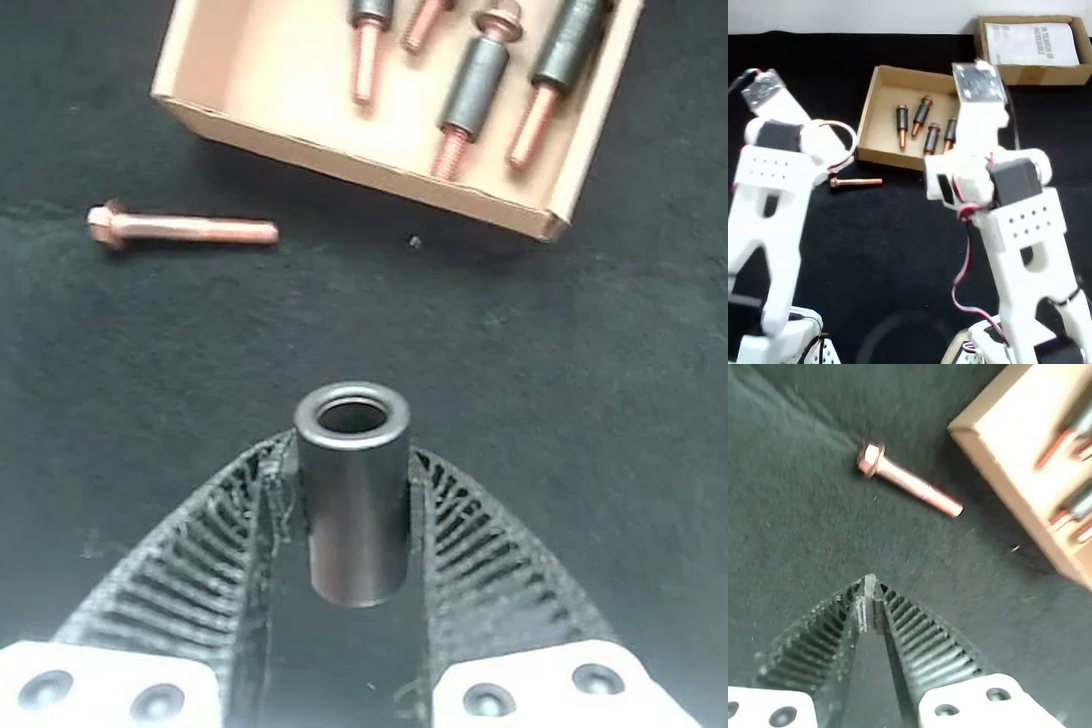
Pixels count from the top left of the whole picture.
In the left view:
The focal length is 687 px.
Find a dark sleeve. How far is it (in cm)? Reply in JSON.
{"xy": [353, 517], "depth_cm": 11.8}
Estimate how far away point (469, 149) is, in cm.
27.3
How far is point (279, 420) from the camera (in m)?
0.292
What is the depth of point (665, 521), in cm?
26.1
